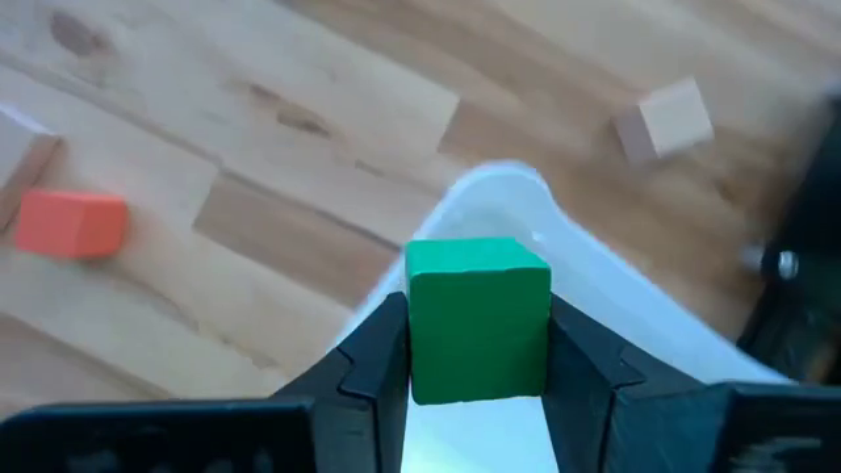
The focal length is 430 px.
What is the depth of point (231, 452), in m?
0.04
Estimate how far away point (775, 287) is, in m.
0.23
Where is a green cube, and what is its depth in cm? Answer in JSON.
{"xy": [478, 315], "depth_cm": 8.7}
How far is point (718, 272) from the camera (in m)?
0.24
